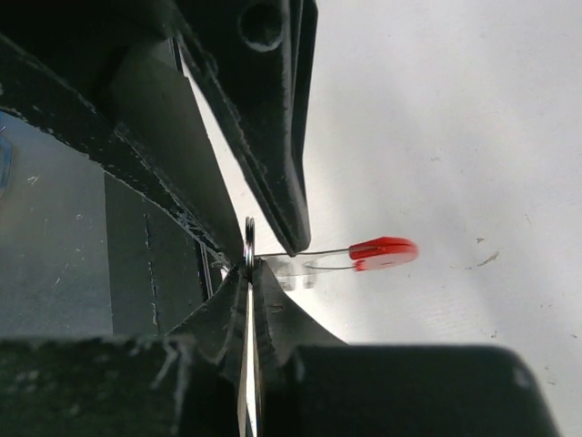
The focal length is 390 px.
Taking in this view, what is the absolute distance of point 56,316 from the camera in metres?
0.483

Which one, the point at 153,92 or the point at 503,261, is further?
the point at 503,261

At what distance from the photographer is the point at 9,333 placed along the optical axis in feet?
1.678

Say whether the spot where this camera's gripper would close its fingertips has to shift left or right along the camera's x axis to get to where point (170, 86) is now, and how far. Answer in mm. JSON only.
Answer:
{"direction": "left", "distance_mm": 22}

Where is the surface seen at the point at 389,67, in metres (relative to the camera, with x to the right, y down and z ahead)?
(0.095, -0.147, 0.393)

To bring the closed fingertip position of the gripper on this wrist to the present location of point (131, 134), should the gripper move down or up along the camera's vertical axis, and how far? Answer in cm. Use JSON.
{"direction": "up", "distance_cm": 3.9}

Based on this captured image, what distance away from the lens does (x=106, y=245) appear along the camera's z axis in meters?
0.480

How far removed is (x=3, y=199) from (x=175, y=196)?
0.665 meters

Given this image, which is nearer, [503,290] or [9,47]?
[9,47]

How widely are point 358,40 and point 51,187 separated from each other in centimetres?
47.4

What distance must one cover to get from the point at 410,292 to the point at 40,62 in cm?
31.4

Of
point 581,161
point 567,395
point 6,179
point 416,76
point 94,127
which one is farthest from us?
point 6,179

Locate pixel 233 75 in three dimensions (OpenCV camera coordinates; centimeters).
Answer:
(-1.1, -2.8, 7.5)

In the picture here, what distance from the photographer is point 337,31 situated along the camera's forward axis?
428mm

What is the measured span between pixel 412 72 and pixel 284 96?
341 mm

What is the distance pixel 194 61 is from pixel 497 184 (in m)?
0.314

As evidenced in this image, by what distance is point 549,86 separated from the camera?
33.5cm

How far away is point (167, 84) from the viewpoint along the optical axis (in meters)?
0.118

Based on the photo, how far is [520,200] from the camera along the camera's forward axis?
32.0 centimetres

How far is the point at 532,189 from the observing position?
1.046 ft

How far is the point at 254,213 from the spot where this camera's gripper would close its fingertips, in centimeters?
26.1

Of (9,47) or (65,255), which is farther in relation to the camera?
(65,255)

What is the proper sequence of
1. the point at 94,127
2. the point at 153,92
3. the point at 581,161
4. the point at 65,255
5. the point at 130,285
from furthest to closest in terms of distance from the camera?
the point at 65,255, the point at 130,285, the point at 581,161, the point at 153,92, the point at 94,127

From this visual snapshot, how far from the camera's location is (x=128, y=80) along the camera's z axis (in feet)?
0.310

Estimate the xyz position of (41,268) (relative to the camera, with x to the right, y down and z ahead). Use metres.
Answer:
(-0.353, 0.070, 0.520)

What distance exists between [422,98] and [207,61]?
0.339m

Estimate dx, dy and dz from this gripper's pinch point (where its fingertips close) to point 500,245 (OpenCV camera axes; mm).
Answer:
(176, 2, 168)
